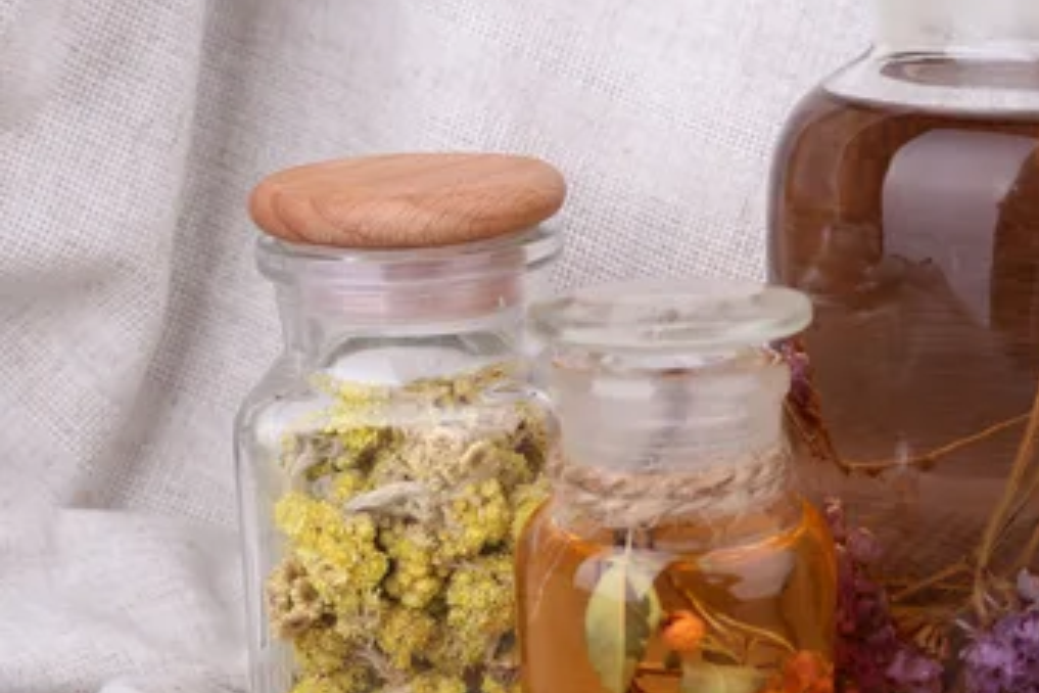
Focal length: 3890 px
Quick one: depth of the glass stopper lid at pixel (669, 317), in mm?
729 millimetres.
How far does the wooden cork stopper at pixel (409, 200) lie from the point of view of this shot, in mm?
782 millimetres.
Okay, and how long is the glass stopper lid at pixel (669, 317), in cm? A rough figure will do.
5 centimetres.
